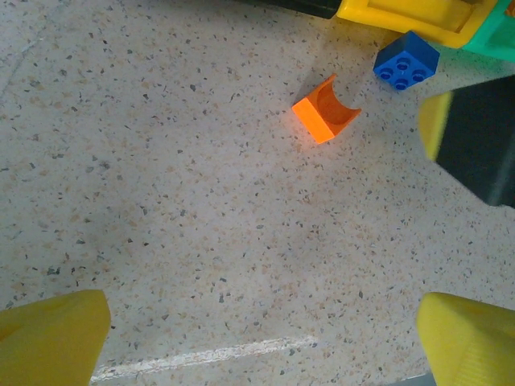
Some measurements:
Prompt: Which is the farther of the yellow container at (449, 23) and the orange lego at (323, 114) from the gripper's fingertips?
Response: The yellow container.

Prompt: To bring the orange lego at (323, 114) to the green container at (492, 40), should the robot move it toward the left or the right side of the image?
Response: Right.

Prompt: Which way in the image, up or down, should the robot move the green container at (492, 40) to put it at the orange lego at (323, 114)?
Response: Down.

